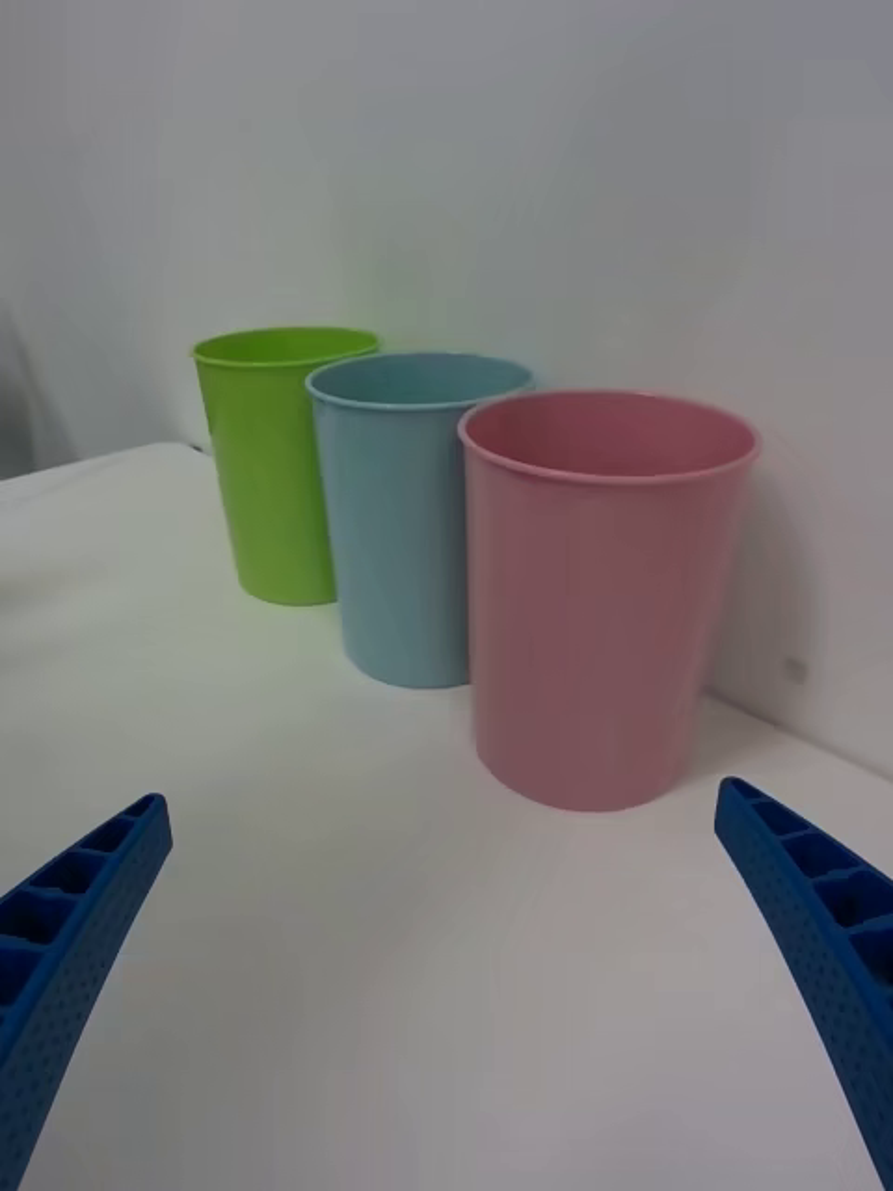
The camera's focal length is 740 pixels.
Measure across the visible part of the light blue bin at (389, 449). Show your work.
Real size ~ 26.5 cm
Opposite edges: (419, 354), (419, 687)
Size in the image = 687 - 354 = 333 px
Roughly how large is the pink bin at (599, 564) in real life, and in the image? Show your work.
Real size ~ 26.3 cm
Opposite edges: (609, 393), (609, 808)
Size in the image = 808 - 393 = 415 px
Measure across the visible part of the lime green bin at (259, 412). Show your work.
Real size ~ 26.6 cm
Opposite edges: (286, 328), (286, 603)
Size in the image = 603 - 328 = 275 px
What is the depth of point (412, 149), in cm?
57.8
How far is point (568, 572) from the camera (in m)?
0.373
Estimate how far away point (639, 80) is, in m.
0.432
